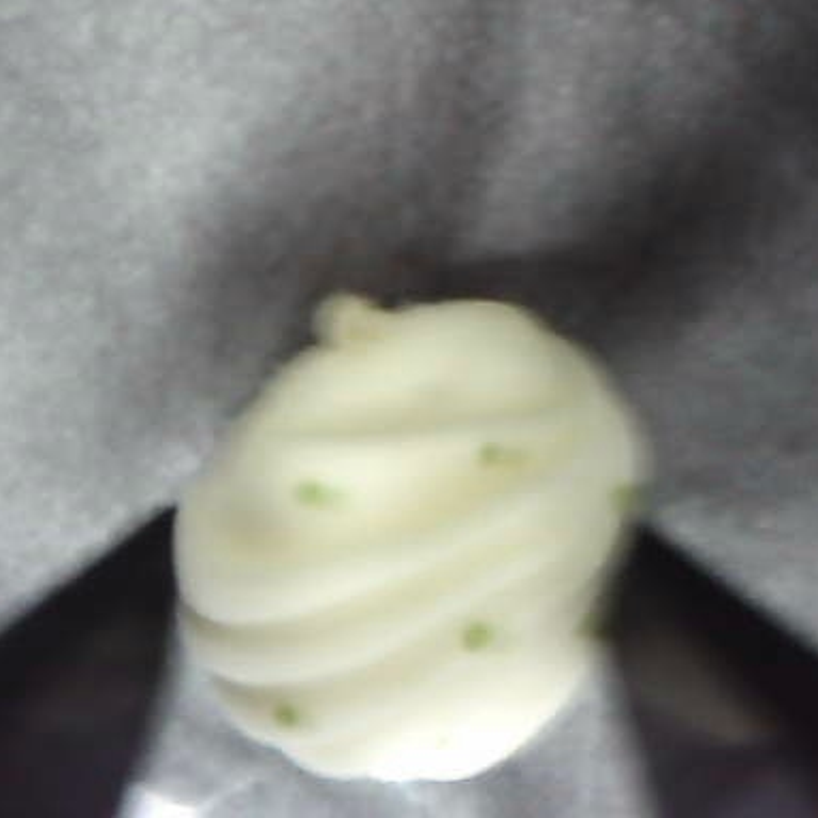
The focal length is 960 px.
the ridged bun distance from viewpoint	9.2 centimeters
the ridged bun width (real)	4.4 centimeters
